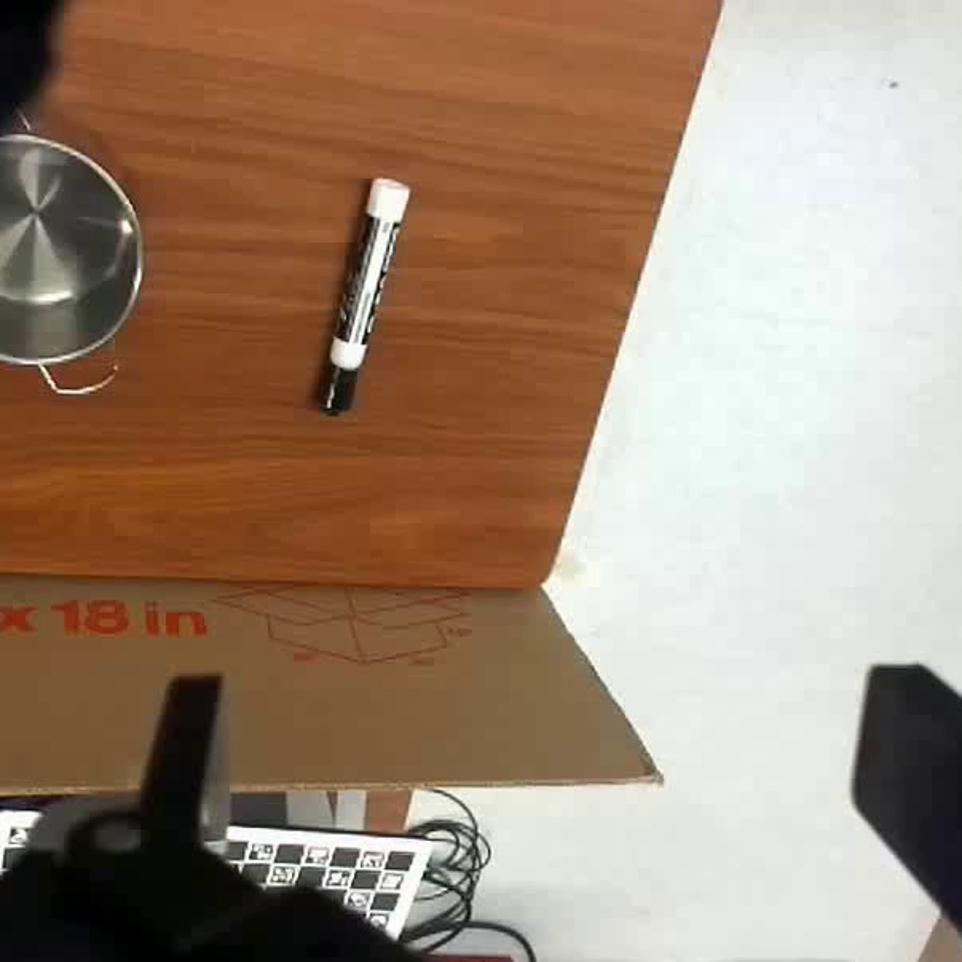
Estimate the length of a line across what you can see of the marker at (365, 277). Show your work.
Real size ≈ 12.2 cm
Edges: (328, 414), (392, 180)
Size in pixels = √((392 - 328)² + (414 - 180)²) = 243 px
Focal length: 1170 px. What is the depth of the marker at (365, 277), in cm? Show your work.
Distance from the camera = focal length · real size / size in pixels = 1170 · 12.2 / 243 = 58.7 cm
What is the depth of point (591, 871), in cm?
182.2
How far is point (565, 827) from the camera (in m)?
1.76
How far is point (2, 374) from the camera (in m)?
0.58
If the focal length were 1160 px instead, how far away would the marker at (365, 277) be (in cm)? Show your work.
Distance from the camera = focal length · real size / size in pixels = 1160 · 12.2 / 243 = 58.2 cm
